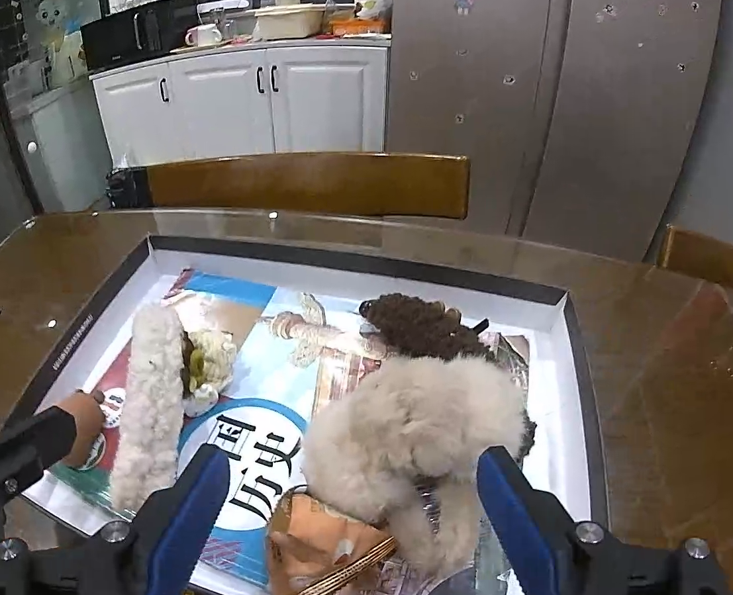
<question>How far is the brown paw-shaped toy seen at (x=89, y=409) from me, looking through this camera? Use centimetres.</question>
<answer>approx. 17.4 cm</answer>
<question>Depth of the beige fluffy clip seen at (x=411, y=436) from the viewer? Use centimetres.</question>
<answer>approx. 14.3 cm</answer>
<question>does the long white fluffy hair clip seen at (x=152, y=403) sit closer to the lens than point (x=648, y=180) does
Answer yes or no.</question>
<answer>yes</answer>
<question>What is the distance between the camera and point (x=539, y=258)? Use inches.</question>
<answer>approx. 13.4 in</answer>
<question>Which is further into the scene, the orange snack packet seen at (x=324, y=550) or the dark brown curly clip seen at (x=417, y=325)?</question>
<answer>the dark brown curly clip</answer>
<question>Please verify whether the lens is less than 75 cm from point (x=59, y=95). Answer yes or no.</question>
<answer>no</answer>
